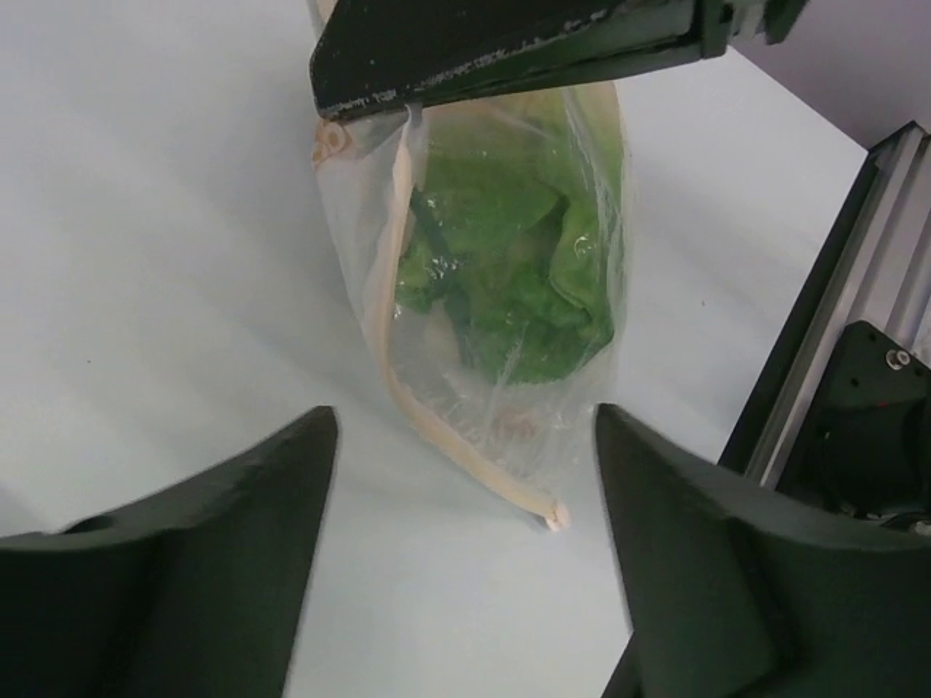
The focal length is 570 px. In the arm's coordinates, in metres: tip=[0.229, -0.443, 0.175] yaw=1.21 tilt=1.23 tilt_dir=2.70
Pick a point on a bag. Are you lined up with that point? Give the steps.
Bag: pixel (473, 370)
Spot straight below the gripper: (394, 478)
Error right in the picture ≈ 0.038 m
Error up in the picture ≈ 0.055 m
Picture right, in the arm's axes = (cos(yaw), sin(yaw)) = (cos(1.21), sin(1.21)) = (0.353, 0.936)
Picture up, in the arm's axes = (-sin(yaw), cos(yaw)) = (-0.936, 0.353)
Move = error right × picture right + error up × picture up = 0.038 × (0.353, 0.936) + 0.055 × (-0.936, 0.353) = (-0.038, 0.055) m
New position = tip + move = (0.229, -0.443) + (-0.038, 0.055) = (0.191, -0.388) m
Length of the move = √((-0.038)² + 0.055²) = 0.067 m
Lined up (within 0.02 m)? 0.067 ≥ 0.02, so no
